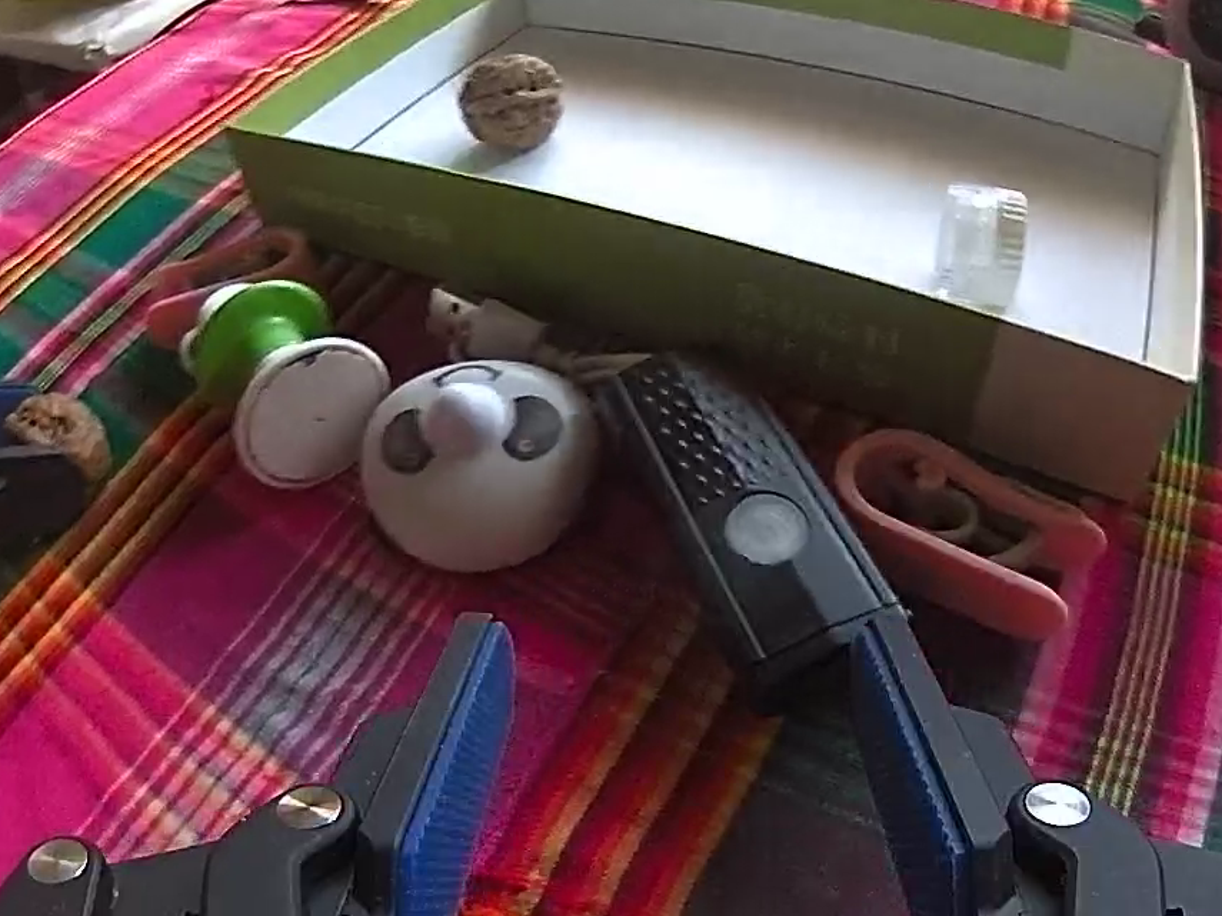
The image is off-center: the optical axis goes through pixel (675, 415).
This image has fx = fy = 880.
1. Write the position of the black remote relative to the camera as x, y, z, in cm, using the axes x right, y up, z backward.
(1.7, -2.4, -13.0)
